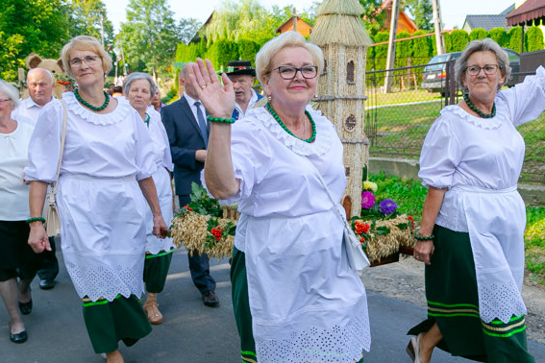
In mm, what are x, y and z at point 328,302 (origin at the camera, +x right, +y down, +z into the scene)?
(261, 569, 2748)

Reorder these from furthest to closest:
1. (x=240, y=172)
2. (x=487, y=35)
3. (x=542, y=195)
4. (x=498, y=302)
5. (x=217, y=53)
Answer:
1. (x=217, y=53)
2. (x=487, y=35)
3. (x=542, y=195)
4. (x=498, y=302)
5. (x=240, y=172)

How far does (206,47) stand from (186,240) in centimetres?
4503

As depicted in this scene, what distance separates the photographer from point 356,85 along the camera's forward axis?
502cm

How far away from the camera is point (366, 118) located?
42.3 ft

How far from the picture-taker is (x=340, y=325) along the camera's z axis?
2741 millimetres

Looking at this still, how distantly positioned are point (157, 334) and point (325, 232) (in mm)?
2887

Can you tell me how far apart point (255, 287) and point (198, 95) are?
937 millimetres

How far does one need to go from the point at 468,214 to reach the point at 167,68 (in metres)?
64.7

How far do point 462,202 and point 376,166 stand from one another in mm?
8245

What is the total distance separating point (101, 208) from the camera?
3.97 metres

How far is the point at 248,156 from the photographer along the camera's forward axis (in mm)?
2640

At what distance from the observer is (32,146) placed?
3987mm

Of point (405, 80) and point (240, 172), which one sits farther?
point (405, 80)

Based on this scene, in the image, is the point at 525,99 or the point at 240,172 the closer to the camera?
the point at 240,172

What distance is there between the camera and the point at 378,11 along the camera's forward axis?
47220mm

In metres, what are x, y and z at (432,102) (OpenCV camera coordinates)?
(3.59, -1.78, 13.24)

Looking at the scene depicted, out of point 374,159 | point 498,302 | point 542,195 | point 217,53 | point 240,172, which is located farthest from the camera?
point 217,53

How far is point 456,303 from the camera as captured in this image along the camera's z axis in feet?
11.9

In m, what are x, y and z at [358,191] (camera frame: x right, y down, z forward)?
(0.72, 0.09, 4.95)

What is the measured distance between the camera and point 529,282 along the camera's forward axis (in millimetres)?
6000

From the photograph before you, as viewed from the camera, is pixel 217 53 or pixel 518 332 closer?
pixel 518 332

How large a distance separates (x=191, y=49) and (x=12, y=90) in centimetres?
4605
